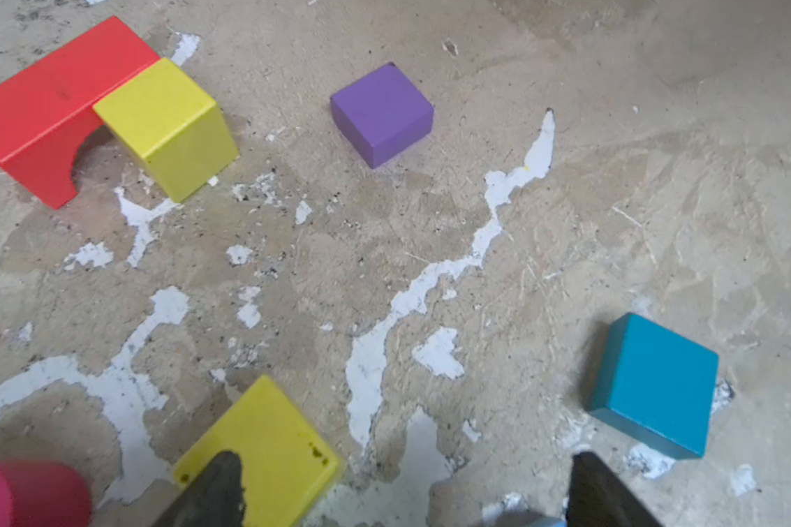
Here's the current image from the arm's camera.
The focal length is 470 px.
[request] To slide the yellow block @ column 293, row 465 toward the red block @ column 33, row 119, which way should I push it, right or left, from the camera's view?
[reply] Left
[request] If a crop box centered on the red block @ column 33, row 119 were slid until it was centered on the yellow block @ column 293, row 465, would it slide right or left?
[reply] Right
